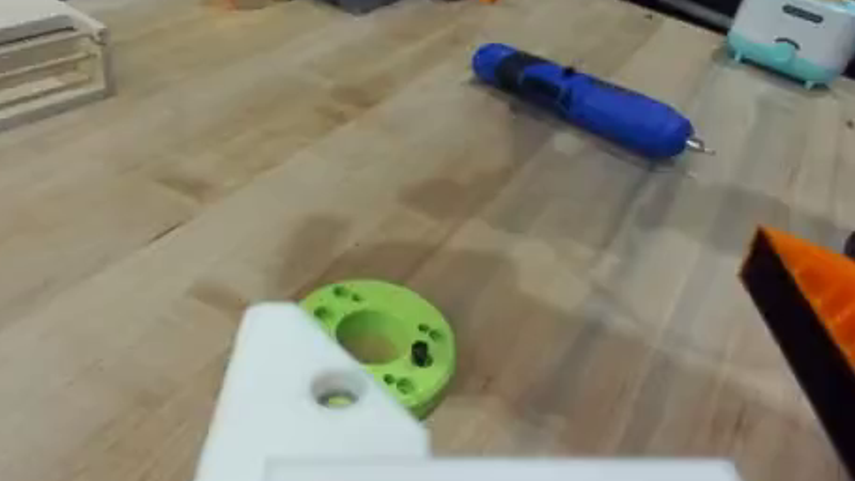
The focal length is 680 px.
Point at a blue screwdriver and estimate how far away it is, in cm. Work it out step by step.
Location: (611, 111)
Edges: (473, 57), (710, 152)
Apparent span = √((710 − 473)² + (152 − 57)²) = 255 px
Physical span ≈ 22.9 cm
Depth = focal length × physical span / apparent span = 680 × 22.9 / 255 = 61.1 cm
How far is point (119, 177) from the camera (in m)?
0.444
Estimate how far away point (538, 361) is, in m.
0.380
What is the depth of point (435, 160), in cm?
52.6
